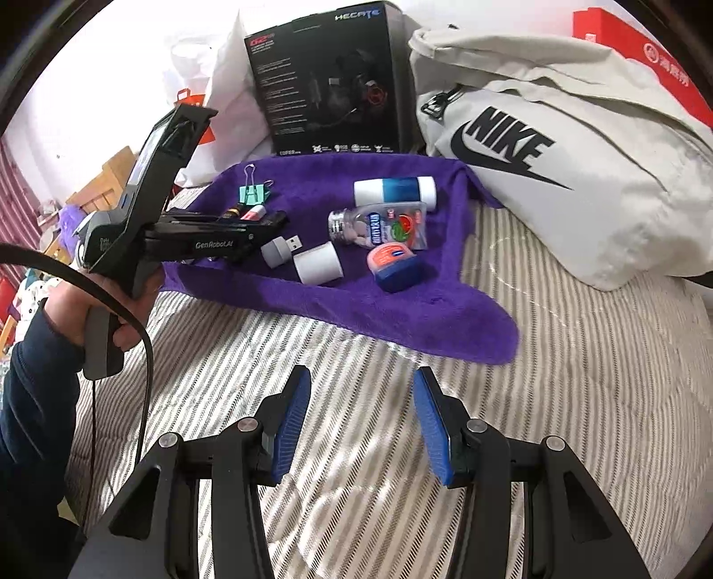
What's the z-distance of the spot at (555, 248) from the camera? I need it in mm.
197 millimetres
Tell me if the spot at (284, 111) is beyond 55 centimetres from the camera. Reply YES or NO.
NO
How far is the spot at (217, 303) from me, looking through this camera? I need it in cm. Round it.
23 centimetres
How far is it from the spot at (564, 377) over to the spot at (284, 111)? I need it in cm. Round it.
46 centimetres
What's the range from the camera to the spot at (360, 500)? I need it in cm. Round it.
13 centimetres
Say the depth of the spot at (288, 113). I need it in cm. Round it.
33 centimetres
